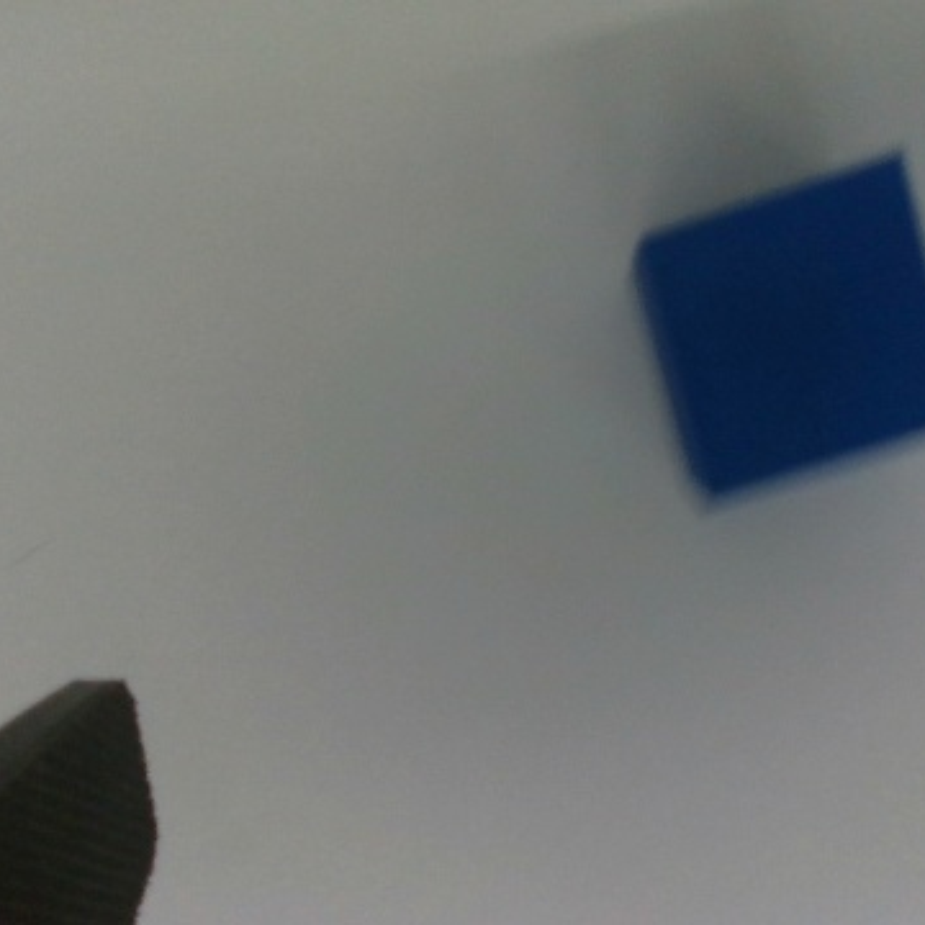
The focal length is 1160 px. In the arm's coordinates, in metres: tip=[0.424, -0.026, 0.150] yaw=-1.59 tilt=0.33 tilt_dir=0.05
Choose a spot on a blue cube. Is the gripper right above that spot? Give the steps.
Blue cube: at (787, 281)
Where the gripper would land: (591, 557)
Gap right in the picture ≈ 0.038 m
Gap up in the picture ≈ 0.056 m
Picture right, in the arm's axes = (cos(yaw), sin(yaw)) = (cos(-1.59), sin(-1.59)) = (-0.019, -1.000)
Picture up, in the arm's axes = (-sin(yaw), cos(yaw)) = (1.000, -0.019)
Move = gap right * picture right + gap up * picture up = 0.038 * (-0.019, -1.000) + 0.056 * (1.000, -0.019) = (0.055, -0.039) m
Target = tip + move = (0.424, -0.026) + (0.055, -0.039) = (0.479, -0.065) m
Length of the move = sqrt(0.055^2 + (-0.039)^2) = 0.067 m
Lined up (within 0.02 m)? 0.067 >= 0.02, so no
